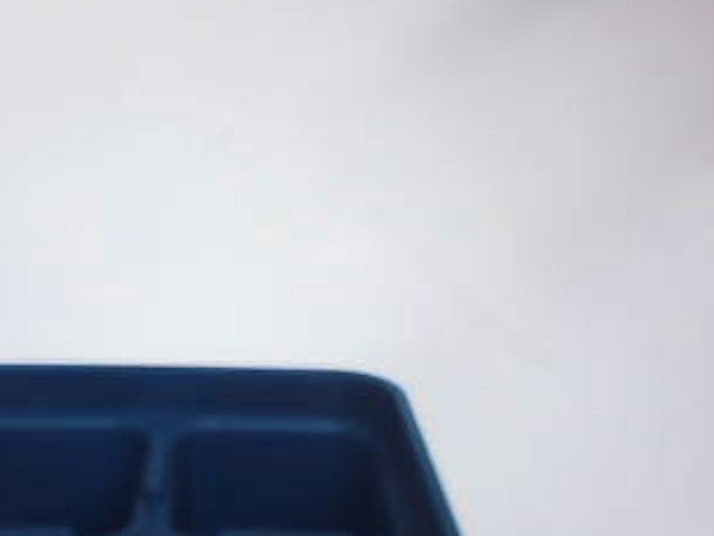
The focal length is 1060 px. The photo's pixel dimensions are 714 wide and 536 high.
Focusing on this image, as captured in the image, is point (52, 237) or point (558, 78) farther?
point (558, 78)

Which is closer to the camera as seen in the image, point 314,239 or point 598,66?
point 314,239

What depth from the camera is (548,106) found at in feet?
0.903

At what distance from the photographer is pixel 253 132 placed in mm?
237

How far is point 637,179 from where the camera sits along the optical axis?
0.880ft

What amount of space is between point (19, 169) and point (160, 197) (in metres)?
0.029

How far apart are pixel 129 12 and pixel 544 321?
11.8 centimetres

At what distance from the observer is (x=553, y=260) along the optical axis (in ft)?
0.795

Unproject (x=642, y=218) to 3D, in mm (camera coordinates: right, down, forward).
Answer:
(66, -11, 260)

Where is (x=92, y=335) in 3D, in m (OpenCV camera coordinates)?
(-0.049, 0.012, 0.192)

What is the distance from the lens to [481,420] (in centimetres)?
20.9

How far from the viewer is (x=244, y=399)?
135 mm

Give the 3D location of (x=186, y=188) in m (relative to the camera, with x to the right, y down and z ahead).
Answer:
(-0.036, -0.017, 0.221)

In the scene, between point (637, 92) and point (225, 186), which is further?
point (637, 92)

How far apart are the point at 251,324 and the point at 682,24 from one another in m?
0.174

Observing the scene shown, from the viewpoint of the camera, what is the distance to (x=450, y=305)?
22.5cm

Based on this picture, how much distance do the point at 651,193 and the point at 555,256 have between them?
0.038 meters

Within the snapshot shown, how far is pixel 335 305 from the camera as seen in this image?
215mm

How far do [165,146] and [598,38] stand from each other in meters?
0.132

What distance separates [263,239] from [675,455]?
9.3cm

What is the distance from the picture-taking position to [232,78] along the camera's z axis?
0.246m
